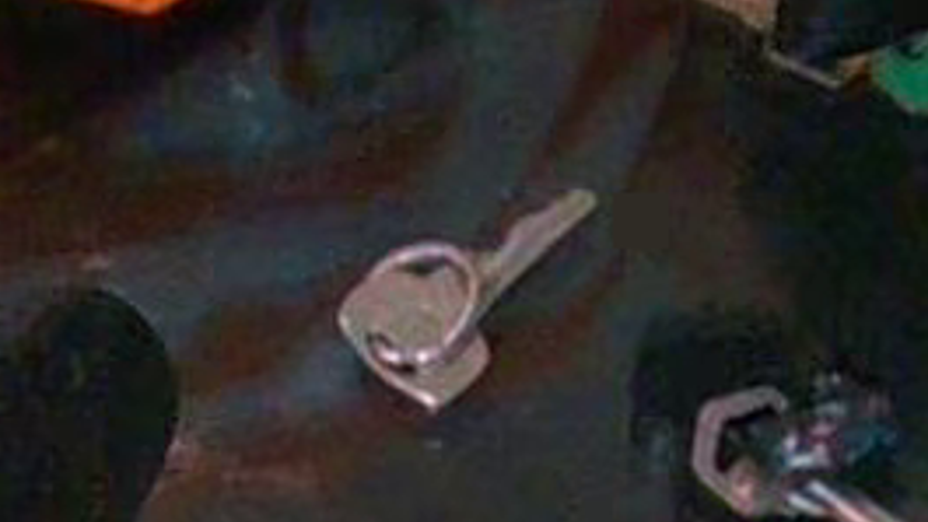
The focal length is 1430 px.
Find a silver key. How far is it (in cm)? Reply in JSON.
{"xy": [435, 310], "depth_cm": 25.0}
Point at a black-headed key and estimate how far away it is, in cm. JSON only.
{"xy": [814, 450], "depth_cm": 22.6}
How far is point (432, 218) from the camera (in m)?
0.27
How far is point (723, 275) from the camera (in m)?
0.26
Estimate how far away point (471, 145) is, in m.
0.27
